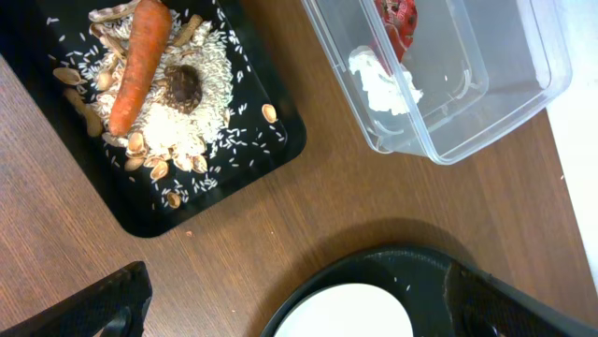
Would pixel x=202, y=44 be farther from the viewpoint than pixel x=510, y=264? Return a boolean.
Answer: False
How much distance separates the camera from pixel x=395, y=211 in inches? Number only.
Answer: 14.9
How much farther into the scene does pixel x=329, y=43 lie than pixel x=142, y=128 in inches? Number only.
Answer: 2.1
